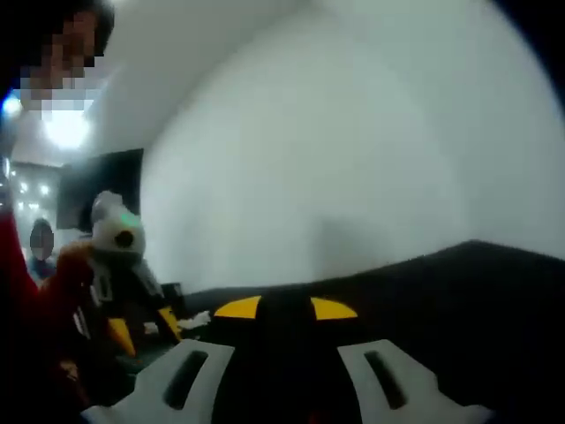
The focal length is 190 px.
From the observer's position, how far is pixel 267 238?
2.681 feet

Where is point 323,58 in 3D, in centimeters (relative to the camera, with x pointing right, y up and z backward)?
(19.1, 74.5, -65.5)

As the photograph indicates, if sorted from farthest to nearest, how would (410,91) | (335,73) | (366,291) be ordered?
1. (335,73)
2. (410,91)
3. (366,291)

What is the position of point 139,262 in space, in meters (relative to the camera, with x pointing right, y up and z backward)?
(-0.196, -0.067, -0.190)

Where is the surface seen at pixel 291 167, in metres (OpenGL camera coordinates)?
(0.032, 0.189, -0.750)

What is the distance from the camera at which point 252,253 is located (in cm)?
86.2

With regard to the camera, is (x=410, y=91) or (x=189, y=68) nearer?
(x=410, y=91)

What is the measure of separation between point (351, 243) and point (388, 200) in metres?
0.197

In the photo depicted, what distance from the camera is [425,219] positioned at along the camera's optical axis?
1.548 feet

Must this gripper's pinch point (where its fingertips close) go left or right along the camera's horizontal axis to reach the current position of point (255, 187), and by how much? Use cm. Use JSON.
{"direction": "left", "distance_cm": 14.3}

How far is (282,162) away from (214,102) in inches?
31.79

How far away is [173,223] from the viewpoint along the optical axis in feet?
4.379

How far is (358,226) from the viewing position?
1.979ft

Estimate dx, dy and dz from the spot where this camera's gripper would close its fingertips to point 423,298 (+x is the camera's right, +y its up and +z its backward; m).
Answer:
(0.209, -0.079, -0.084)

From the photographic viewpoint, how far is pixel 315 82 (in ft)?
2.244

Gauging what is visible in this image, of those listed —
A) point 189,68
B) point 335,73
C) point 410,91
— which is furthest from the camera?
point 189,68

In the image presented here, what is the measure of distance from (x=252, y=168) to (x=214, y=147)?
0.379 meters

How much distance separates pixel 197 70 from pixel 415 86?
1.557 meters

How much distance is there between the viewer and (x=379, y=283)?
0.386m

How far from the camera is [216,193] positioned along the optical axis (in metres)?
1.010

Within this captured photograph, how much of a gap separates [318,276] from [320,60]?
3.230ft

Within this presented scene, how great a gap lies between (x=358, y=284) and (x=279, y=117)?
755 mm

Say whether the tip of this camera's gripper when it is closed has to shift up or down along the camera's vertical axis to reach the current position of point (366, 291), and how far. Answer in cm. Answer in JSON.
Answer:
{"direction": "down", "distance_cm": 12.0}

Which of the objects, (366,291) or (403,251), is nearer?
(366,291)

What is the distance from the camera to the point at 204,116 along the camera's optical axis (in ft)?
3.722

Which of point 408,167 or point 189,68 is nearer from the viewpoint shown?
point 408,167

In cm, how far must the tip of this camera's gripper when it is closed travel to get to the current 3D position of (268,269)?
71.7
